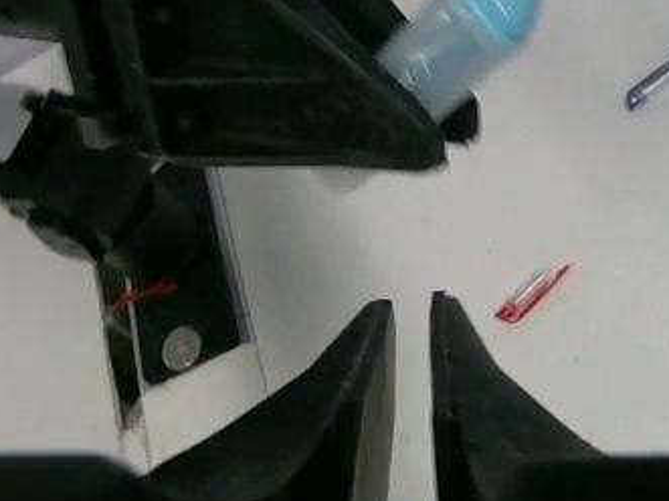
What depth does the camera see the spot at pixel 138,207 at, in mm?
519 mm
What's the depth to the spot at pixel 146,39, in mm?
215 mm
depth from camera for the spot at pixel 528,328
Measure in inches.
17.5 in
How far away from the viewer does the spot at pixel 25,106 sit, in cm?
48.0 cm
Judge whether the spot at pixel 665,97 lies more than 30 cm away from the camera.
Yes
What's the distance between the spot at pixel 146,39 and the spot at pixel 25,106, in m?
0.295 m
